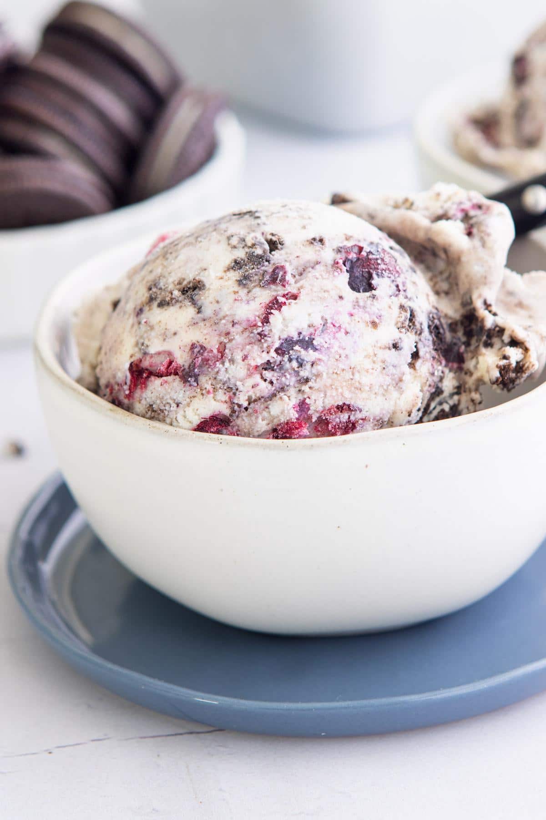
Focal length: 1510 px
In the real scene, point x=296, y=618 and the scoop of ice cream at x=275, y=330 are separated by 50 mm, point to point.
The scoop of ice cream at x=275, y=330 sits 261 mm from the camera.
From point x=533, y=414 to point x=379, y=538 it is 33 mm.
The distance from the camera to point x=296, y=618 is 262 mm.
